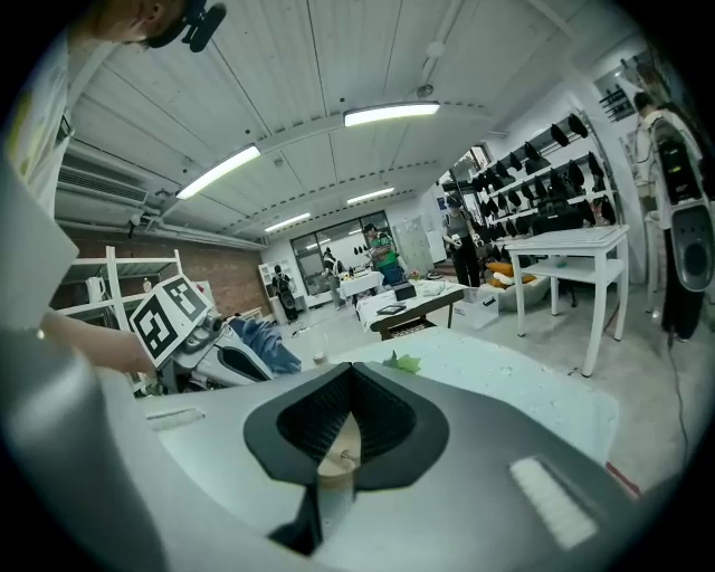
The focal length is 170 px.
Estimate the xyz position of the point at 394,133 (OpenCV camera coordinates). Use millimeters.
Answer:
(618, -2382, 2144)

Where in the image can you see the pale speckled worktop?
[503, 384]

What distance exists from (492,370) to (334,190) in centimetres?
406.3

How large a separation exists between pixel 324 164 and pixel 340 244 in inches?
82.78

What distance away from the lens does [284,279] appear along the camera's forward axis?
4.353 metres

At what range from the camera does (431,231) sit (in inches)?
181.77

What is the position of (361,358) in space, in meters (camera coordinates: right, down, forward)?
(0.015, 0.219, 0.466)

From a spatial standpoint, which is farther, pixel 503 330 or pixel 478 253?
pixel 478 253

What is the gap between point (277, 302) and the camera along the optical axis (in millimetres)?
4515

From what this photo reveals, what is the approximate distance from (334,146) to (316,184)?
1.135 metres

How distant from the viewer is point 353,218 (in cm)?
446.8

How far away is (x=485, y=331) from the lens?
1.361 m

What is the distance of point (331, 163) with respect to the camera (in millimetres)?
2642

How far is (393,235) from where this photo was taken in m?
4.550

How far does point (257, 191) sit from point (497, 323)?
4109 mm

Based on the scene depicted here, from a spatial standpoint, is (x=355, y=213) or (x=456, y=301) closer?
(x=456, y=301)

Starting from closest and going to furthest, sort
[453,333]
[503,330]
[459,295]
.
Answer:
[453,333] < [459,295] < [503,330]

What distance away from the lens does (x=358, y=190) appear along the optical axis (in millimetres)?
3645

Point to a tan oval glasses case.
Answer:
(333, 463)

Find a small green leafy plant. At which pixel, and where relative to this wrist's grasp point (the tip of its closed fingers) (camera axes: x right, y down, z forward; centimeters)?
[400, 361], offset (8.3, 8.1, 16.2)
